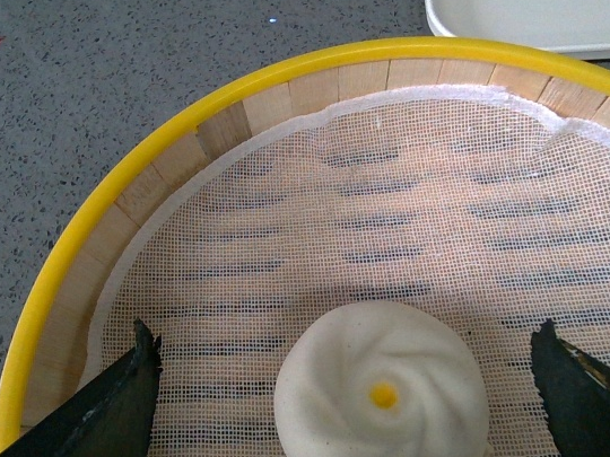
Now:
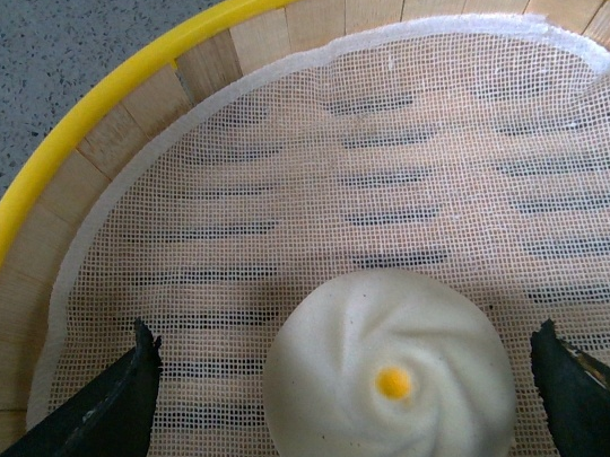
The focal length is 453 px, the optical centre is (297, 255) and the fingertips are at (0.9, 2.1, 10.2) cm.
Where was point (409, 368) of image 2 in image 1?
[397, 383]
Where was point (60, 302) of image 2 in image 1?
[96, 334]
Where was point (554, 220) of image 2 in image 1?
[521, 256]
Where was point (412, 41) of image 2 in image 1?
[396, 105]
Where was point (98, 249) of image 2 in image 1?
[128, 287]
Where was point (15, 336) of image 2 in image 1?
[59, 363]
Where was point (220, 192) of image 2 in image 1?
[233, 235]
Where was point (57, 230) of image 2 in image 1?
[94, 271]
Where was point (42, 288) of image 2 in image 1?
[81, 321]
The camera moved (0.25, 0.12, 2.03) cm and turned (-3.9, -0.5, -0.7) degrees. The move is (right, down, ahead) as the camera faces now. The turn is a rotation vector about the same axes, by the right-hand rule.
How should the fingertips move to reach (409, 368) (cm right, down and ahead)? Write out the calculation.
Same point in image 1: (397, 383)
Lens distortion: small
Without the rotation = (397, 383) rotated by (3.9, 0.5, 0.7) degrees = (398, 352)
Parallax in y = 352 - 368 = -16 px
Pixels from centre = 352 - 255 = 97 px
Depth = (focal length × move down - pixels from centre × move ahead) / parallax = (453 × 0.12 - 97 × 2.03) / (-16) = (54.36 - 196.91) / (-16) = -142.55 / (-16) = 8.9 cm
Right of the camera = (x - centre x) × depth / focal length = (409 - 297) × 8.9 / 453 = 2.2 cm
Down from the camera = (y - centre y) × depth / focal length = (368 - 255) × 8.9 / 453 = 2.2 cm
Offset = (right, down, depth) - fingertips = (2.2, 2.2, 8.9) - (0.9, 2.1, 10.2) = (1.3, 0.1, -1.3) cm
Would the fingertips close on that exact spot? yes
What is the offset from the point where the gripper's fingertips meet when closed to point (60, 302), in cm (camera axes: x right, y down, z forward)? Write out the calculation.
Same point in image 1: (96, 334)
Lens distortion: small
Without the rotation = (96, 334) rotated by (3.9, 0.5, 0.7) degrees = (102, 300)
Parallax in x = 102 - 60 = 42 px
Pixels from centre = 102 - 297 = -195 px
Depth = (focal length × move right - pixels from centre × move ahead) / parallax = (453 × 0.25 - (-195) × 2.03) / 42 = (113.25 - (-395.85)) / 42 = 509.1 / 42 = 12.1 cm
Right of the camera = (x - centre x) × depth / focal length = (60 - 297) × 12.1 / 453 = -6.3 cm
Down from the camera = (y - centre y) × depth / focal length = (302 - 255) × 12.1 / 453 = 1.3 cm
Offset = (right, down, depth) - fingertips = (-6.3, 1.3, 12.1) - (0.9, 2.1, 10.2) = (-7.2, -0.8, 1.9) cm
Would the fingertips close on that exact spot? no
